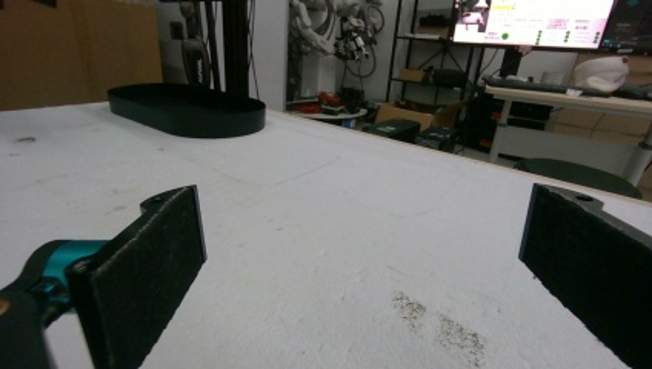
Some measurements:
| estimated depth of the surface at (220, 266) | 206 millimeters. |
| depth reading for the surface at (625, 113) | 1181 millimeters. |
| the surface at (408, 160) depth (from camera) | 413 millimeters. |
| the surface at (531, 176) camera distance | 396 millimeters. |
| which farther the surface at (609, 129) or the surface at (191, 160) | The surface at (609, 129). |
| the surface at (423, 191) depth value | 333 millimeters. |
